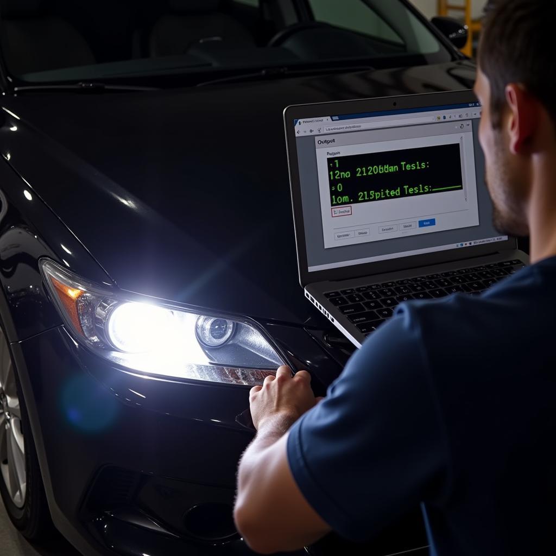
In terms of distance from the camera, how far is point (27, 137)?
1.75 m

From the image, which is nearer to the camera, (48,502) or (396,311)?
(396,311)

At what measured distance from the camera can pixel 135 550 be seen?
55.1 inches

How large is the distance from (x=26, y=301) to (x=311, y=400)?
0.65 m

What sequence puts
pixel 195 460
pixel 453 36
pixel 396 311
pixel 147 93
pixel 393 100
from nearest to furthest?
pixel 396 311 < pixel 195 460 < pixel 393 100 < pixel 147 93 < pixel 453 36

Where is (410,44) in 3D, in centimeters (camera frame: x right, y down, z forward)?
(44, -78, 267)

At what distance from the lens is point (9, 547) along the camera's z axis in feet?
5.94

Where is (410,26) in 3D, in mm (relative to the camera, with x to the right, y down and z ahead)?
(454, -864, 2734)

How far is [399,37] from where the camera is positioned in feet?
8.93

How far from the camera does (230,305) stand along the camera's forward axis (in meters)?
1.42

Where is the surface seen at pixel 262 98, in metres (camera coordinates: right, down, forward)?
(-0.04, -0.47, 2.06)

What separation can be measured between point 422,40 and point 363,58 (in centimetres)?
35

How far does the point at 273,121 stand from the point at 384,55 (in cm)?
74

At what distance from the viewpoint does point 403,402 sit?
702mm

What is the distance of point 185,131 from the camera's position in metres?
1.88

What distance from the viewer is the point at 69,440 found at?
1.42 m

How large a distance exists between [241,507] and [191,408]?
0.49 meters

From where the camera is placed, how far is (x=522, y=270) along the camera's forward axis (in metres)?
0.76

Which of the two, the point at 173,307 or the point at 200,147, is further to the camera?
the point at 200,147

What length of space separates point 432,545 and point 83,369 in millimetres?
762

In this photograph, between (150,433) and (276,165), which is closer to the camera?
(150,433)

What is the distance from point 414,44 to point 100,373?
1765 mm

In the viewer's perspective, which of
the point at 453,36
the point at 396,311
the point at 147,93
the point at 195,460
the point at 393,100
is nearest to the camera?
the point at 396,311
